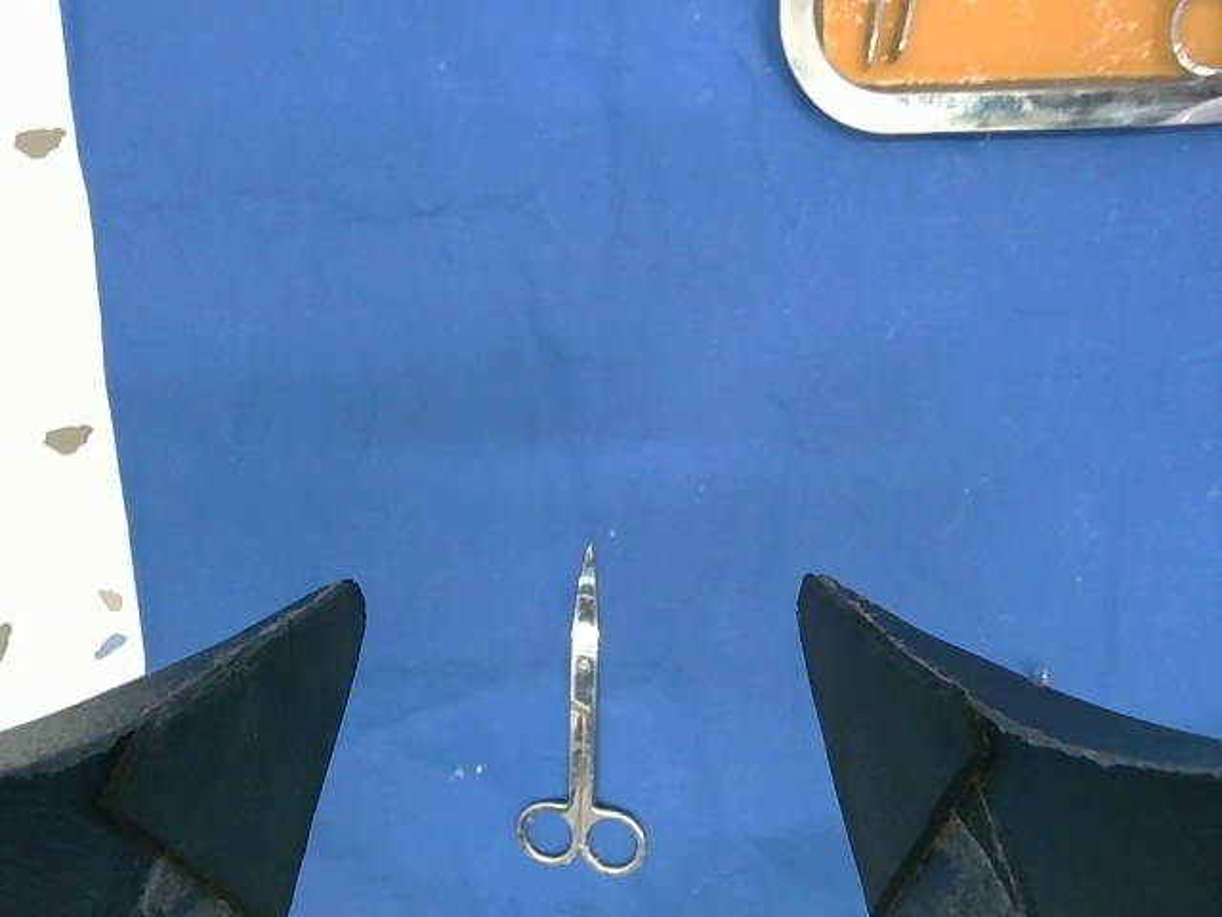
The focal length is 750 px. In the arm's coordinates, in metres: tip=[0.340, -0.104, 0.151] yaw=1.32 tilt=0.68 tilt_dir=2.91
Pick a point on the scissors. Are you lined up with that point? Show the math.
Scissors: at (579, 810)
Spot straight below the gripper: (602, 470)
Gap right in the image ~ -0.008 m
Gap up in the image ~ -0.141 m
Image right, in the arm's axes = (cos(yaw), sin(yaw)) = (cos(1.32), sin(1.32)) = (0.248, 0.969)
Image up, in the arm's axes = (-sin(yaw), cos(yaw)) = (-0.969, 0.248)
Move = gap right * image right + gap up * image up = -0.008 * (0.248, 0.969) + (-0.141) * (-0.969, 0.248) = (0.135, -0.043) m
New position = tip + move = (0.340, -0.104) + (0.135, -0.043) = (0.475, -0.147) m
Length of the move = sqrt(0.135**2 + (-0.043)**2) = 0.142 m
Lined up (within 0.02 m)? 0.142 >= 0.02, so no
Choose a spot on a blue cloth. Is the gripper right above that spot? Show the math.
Blue cloth: at (485, 287)
Spot straight below the gripper: (602, 470)
Gap right in the image ~ -0.042 m
Gap up in the image ~ 0.067 m
Image right, in the arm's axes = (cos(yaw), sin(yaw)) = (cos(1.32), sin(1.32)) = (0.248, 0.969)
Image up, in the arm's axes = (-sin(yaw), cos(yaw)) = (-0.969, 0.248)
Move = gap right * image right + gap up * image up = -0.042 * (0.248, 0.969) + 0.067 * (-0.969, 0.248) = (-0.075, -0.024) m
New position = tip + move = (0.340, -0.104) + (-0.075, -0.024) = (0.265, -0.128) m
Length of the move = sqrt((-0.075)**2 + (-0.024)**2) = 0.079 m
Lined up (within 0.02 m)? 0.079 >= 0.02, so no
